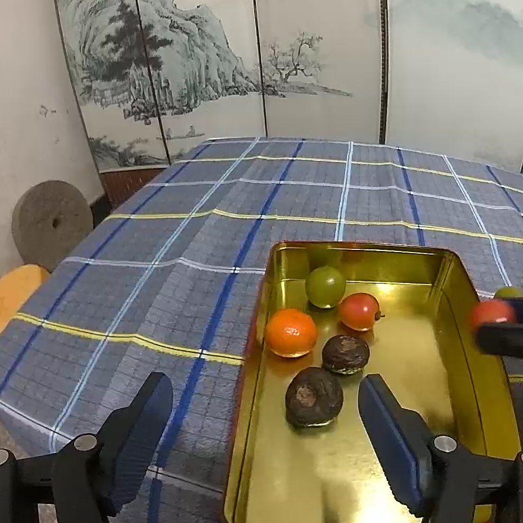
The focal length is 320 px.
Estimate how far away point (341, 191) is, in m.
0.454
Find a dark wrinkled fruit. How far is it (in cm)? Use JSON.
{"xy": [313, 395], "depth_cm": 20.3}
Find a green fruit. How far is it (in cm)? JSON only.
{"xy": [325, 283], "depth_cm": 27.2}
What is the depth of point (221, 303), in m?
0.307
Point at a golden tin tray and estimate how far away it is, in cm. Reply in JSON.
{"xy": [313, 483], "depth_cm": 18.1}
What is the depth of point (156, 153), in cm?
138.0
